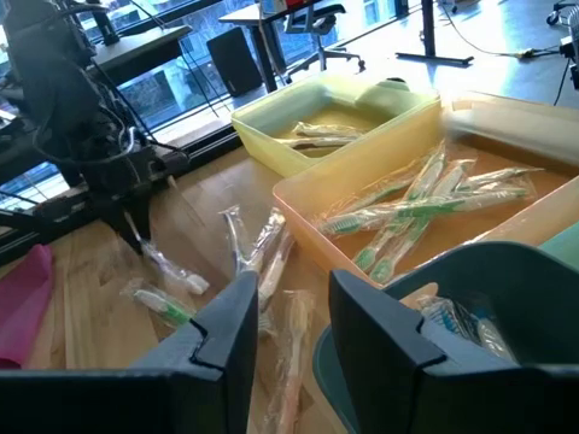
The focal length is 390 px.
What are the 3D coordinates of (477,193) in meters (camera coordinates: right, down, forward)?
(0.173, -0.022, 0.374)

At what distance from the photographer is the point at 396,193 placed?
420mm

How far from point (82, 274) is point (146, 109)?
3.327 m

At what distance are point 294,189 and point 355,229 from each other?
7.5cm

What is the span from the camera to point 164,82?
343.6cm

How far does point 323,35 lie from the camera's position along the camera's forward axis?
335.0cm

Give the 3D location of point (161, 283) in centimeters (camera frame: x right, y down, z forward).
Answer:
(-14.0, 7.3, 41.6)

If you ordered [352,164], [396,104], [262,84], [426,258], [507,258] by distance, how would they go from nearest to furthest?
[507,258]
[426,258]
[352,164]
[396,104]
[262,84]

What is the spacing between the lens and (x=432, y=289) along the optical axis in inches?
9.51

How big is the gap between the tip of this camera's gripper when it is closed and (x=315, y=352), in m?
0.111

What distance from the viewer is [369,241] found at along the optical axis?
14.67 inches

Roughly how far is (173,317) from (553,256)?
11.89 inches

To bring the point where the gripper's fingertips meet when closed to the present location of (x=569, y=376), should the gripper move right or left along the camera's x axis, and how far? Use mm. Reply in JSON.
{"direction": "right", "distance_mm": 22}

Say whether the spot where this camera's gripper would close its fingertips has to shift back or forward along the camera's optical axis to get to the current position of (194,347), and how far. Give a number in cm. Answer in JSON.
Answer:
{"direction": "back", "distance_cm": 4.7}

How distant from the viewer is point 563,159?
15.09 inches

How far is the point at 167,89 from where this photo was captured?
11.340 feet

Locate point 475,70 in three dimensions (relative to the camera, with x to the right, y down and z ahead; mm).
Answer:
(1252, -989, 2710)

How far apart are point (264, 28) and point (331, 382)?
95.04 inches

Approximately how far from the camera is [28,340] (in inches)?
14.98

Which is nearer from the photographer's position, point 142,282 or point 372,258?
point 372,258

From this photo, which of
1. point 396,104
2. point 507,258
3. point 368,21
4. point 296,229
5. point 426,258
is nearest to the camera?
point 507,258

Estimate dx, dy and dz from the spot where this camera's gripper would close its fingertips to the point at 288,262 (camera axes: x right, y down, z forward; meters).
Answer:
(-0.004, 0.027, 0.282)

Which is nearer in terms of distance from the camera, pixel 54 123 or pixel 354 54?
pixel 54 123

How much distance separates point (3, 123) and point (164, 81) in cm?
275.0

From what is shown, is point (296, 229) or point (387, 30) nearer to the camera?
point (296, 229)

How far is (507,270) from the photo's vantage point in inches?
9.35

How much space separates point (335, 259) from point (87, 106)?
10.80 inches
